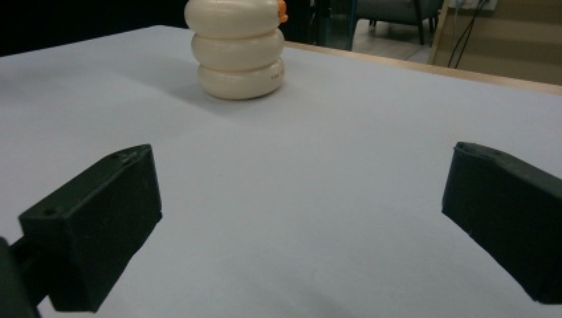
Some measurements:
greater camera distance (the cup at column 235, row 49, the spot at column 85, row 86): The spot at column 85, row 86
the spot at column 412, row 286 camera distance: 14.1 centimetres
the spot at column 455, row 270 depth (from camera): 14.6 centimetres
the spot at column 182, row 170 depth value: 22.4 centimetres
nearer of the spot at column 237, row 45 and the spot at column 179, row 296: The spot at column 179, row 296
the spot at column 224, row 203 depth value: 19.3 centimetres
